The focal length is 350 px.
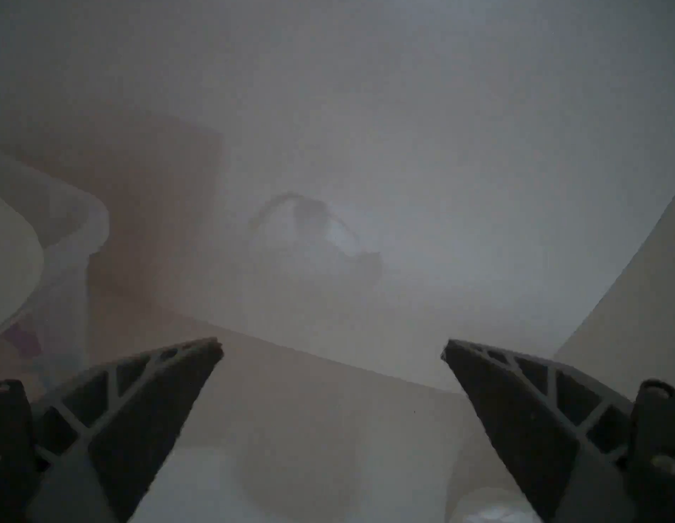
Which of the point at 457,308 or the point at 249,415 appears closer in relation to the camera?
the point at 249,415

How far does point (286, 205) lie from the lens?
14.62 inches

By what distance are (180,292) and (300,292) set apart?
0.166 meters

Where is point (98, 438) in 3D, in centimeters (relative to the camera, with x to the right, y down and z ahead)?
(-4.4, 3.3, 5.7)

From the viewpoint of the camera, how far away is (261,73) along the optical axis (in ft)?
0.988

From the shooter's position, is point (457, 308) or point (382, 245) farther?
point (457, 308)

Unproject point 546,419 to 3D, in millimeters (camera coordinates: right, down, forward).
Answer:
(42, 32, 64)

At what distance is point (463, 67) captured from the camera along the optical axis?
281mm

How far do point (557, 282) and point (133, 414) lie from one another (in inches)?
17.44

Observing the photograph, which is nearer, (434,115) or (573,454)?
(573,454)

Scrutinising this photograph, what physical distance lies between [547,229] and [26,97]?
24.05 inches

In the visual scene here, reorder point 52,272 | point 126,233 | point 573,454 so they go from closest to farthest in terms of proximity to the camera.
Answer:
point 573,454 → point 52,272 → point 126,233

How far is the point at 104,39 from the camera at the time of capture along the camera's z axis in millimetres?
290

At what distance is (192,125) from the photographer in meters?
0.333

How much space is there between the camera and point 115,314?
43.5 centimetres

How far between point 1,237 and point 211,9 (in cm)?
25.1

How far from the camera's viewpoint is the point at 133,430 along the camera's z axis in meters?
0.067

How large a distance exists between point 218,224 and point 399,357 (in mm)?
298

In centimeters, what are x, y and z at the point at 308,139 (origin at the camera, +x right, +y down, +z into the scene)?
(-2.8, -12.0, 33.0)

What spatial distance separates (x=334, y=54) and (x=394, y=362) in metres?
0.389

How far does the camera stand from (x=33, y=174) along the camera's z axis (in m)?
0.251

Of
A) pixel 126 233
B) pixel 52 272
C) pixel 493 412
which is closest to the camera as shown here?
pixel 493 412

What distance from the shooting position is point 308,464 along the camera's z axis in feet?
1.185
